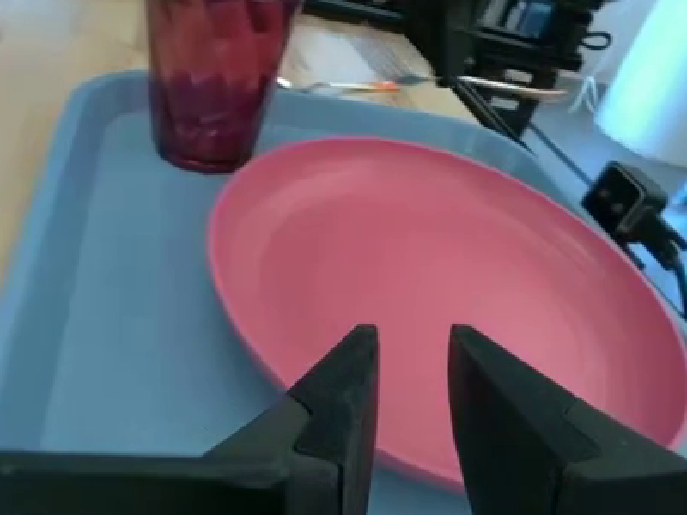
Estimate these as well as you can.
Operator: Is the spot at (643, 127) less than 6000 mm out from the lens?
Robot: Yes
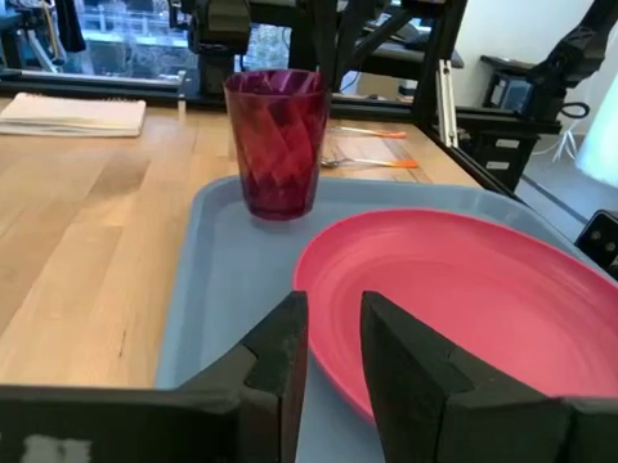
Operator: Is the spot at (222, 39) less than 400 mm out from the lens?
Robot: No
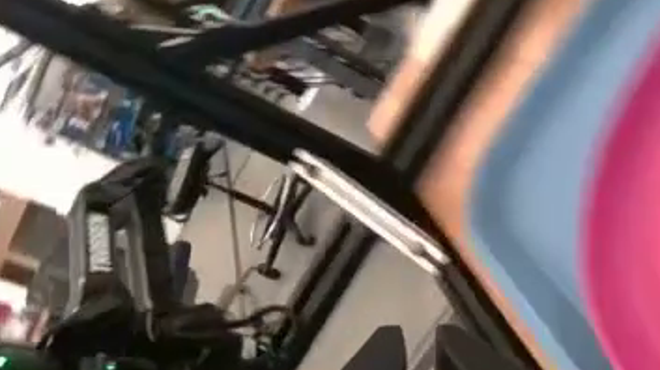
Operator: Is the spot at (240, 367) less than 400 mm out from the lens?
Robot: No
